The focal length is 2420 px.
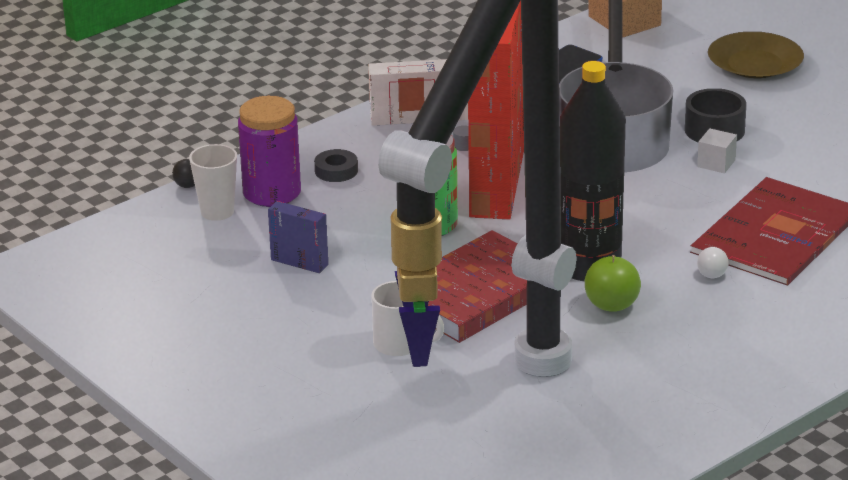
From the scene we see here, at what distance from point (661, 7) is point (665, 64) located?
0.449ft

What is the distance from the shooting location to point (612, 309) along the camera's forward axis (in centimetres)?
323.9

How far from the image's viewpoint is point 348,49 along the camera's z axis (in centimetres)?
565.6

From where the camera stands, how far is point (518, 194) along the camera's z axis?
11.556 ft

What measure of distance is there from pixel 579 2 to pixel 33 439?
2.028 metres

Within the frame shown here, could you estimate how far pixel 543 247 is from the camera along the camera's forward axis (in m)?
3.044

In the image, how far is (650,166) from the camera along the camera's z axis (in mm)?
3582

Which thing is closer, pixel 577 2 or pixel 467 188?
pixel 467 188

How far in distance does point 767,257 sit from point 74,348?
95.5cm

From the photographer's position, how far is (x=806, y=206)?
3.457m

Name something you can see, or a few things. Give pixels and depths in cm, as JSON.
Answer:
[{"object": "box", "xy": [497, 129], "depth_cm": 338.7}]

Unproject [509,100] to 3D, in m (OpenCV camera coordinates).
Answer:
(0.119, -0.193, 3.359)

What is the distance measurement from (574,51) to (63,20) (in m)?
2.238

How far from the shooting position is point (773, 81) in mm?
3796

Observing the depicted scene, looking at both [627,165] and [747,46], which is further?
[747,46]

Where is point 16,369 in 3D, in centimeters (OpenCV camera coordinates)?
(-77.1, 24.5, 458.8)

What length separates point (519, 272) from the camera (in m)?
3.077
